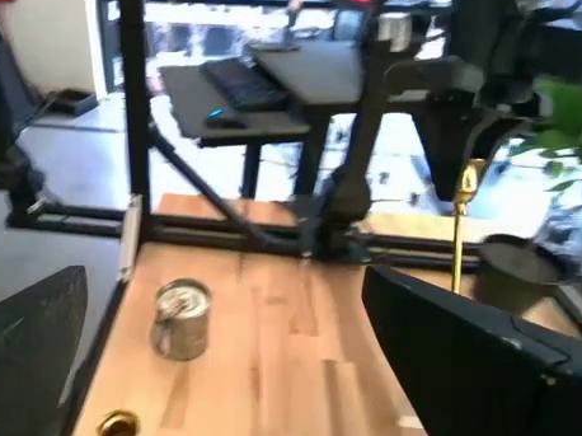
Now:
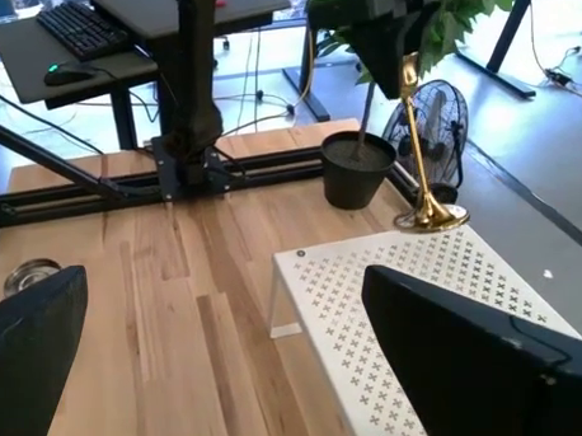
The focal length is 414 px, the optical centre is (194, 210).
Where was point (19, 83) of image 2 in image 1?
[184, 119]
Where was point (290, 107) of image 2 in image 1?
[414, 195]
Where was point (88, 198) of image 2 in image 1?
[230, 236]
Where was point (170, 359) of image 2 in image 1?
[291, 412]
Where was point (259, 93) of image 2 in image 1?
[384, 174]
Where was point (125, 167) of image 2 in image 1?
[265, 215]
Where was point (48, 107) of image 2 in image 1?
[201, 145]
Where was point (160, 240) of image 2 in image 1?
[292, 293]
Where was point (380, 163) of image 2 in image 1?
[545, 277]
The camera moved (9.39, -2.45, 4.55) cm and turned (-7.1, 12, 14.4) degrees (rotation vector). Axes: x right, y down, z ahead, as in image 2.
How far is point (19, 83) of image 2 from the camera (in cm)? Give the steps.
Same point in image 1: (184, 119)
Lens distortion: small
Without the rotation = (184, 119) rotated by (7.1, -12, -14.4) degrees = (63, 77)
Disparity in x = 63 - 19 = 44 px
Pixels from centre = 63 - 194 = -131 px
Depth = (focal length * move right - pixels from centre * move ahead) / disparity = (414 * 9.39 - (-131) * 4.55) / 44 = (3887.46 - (-596.05)) / 44 = 4483.51 / 44 = 101.9 cm
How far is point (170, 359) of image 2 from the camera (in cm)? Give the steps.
Same point in image 1: (291, 412)
Lens distortion: small
Without the rotation = (291, 412) rotated by (7.1, -12, -14.4) degrees = (238, 329)
Disparity in x = 238 - 170 = 68 px
Pixels from centre = 238 - 194 = 44 px
Depth = (focal length * move right - pixels from centre * move ahead) / disparity = (414 * 9.39 - 44 * 4.55) / 68 = (3887.46 - 200.2) / 68 = 3687.26 / 68 = 54.2 cm
